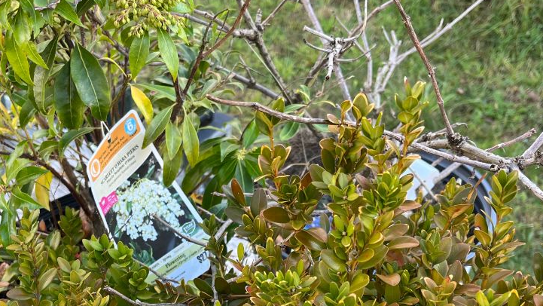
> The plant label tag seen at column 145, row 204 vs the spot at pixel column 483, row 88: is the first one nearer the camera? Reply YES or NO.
YES.
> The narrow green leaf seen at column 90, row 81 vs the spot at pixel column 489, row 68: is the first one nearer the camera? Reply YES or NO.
YES.
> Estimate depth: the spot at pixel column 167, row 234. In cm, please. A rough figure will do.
82 cm.
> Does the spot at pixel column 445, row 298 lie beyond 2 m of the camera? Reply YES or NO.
NO.
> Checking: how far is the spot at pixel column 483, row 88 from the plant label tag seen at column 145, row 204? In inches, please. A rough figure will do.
36 in.
